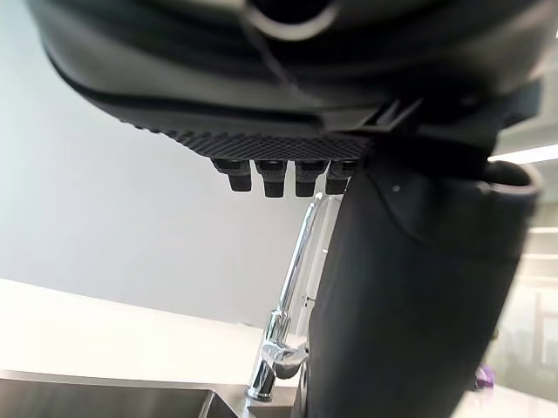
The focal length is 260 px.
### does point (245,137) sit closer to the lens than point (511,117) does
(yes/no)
No

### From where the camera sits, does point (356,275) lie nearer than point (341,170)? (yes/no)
Yes

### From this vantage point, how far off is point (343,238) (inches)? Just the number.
2.6

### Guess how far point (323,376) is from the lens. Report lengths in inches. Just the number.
2.8

